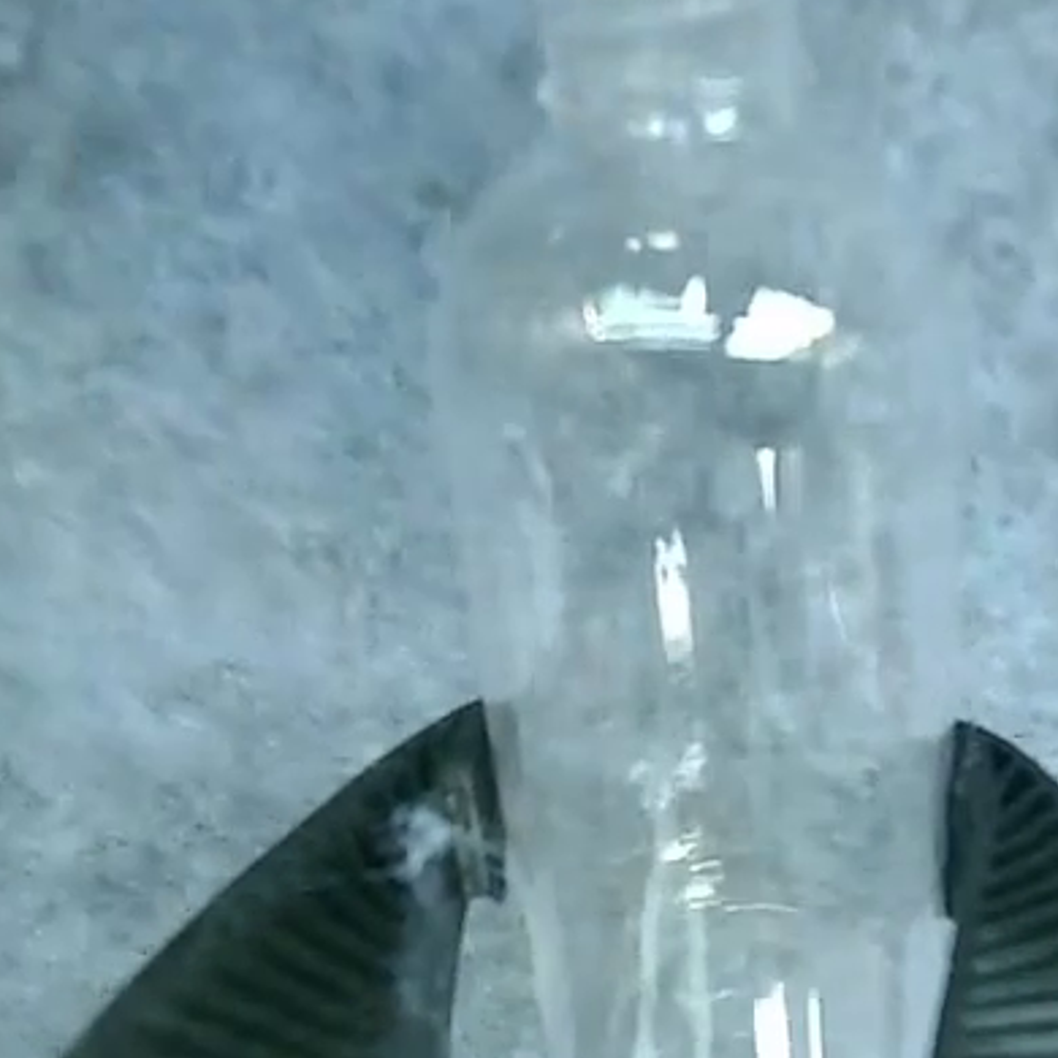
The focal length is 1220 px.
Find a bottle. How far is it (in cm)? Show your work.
Position in the image: (698, 343)
Endpoints: (459, 520), (958, 520)
Apparent span = 958 - 459 = 499 px
Physical span ≈ 5.3 cm
Depth = focal length · physical span / apparent span = 1220 · 5.3 / 499 = 13.0 cm
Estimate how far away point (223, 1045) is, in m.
0.08
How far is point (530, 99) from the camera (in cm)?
11.4
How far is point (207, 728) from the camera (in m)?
0.15
